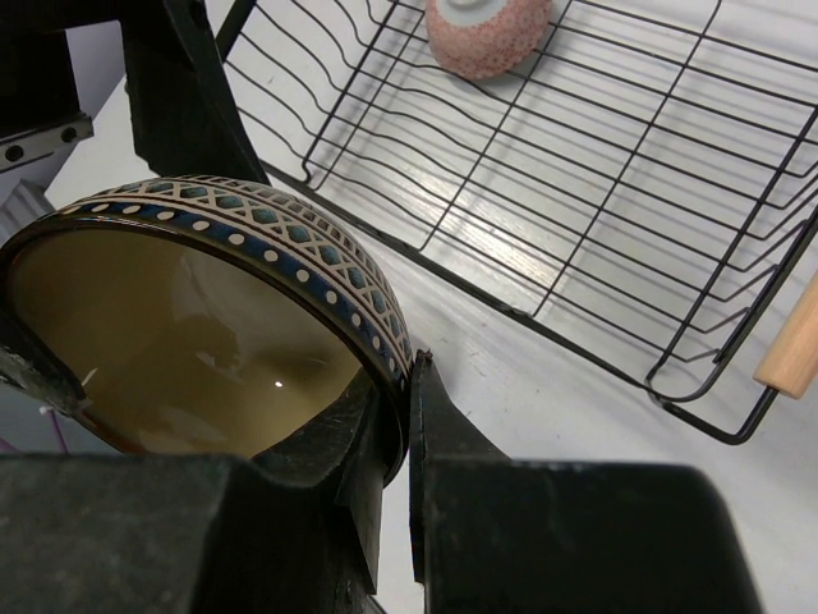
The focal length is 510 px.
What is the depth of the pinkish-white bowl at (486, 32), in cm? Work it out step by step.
Real size ≈ 10.0 cm
Edge pixels: (428, 40), (541, 40)
Size in pixels = 541 - 428 = 113 px
Depth = focal length · real size / size in pixels = 510 · 10.0 / 113 = 45.1 cm
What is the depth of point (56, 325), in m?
0.144
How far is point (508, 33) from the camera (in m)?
0.423
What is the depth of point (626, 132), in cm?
42.4
